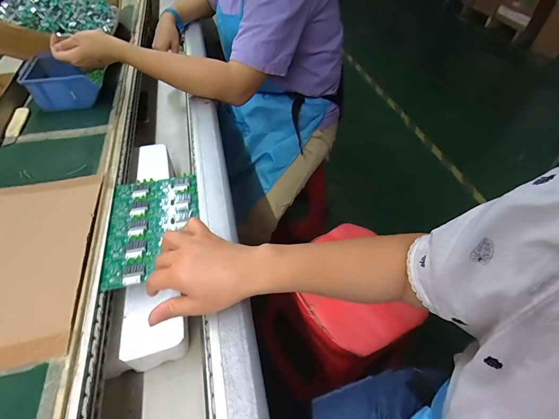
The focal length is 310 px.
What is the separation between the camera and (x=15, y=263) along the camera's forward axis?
1.305 ft

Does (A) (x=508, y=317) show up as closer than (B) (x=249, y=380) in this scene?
Yes

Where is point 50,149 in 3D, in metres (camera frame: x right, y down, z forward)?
(-0.402, -0.105, 0.543)

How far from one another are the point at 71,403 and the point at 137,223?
0.737ft

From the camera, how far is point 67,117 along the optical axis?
664 millimetres

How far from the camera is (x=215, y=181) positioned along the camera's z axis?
1.628ft

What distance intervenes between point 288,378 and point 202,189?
0.63m

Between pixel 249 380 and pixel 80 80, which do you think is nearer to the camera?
pixel 249 380

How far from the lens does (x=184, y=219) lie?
45.1 cm

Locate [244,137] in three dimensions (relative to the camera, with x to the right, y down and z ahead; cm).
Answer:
(-9.9, -20.4, 87.4)

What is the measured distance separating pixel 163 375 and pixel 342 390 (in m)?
0.27

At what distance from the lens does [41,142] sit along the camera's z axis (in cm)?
55.6

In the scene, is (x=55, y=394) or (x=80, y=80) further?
(x=80, y=80)

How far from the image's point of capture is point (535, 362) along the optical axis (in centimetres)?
21.2

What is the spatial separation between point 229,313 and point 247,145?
1.988ft

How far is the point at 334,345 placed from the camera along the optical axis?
651mm

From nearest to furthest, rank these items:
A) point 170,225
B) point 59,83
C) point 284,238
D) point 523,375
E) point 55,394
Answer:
point 523,375 → point 55,394 → point 170,225 → point 59,83 → point 284,238

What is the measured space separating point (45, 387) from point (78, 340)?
0.155 feet

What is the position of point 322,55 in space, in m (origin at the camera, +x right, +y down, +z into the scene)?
(0.108, -0.386, 0.776)

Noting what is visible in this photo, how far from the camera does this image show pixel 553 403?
0.641 feet

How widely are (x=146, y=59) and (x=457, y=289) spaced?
0.64 meters

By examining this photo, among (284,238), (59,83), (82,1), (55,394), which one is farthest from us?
(284,238)

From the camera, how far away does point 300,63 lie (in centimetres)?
77.4
